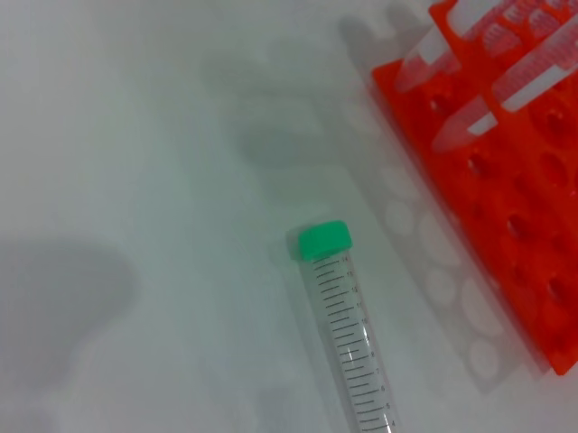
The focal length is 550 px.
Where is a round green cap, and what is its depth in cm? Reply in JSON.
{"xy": [325, 241], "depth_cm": 20.8}
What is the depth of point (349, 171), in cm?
24.4
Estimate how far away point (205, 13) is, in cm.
24.1
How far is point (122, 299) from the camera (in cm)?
18.2
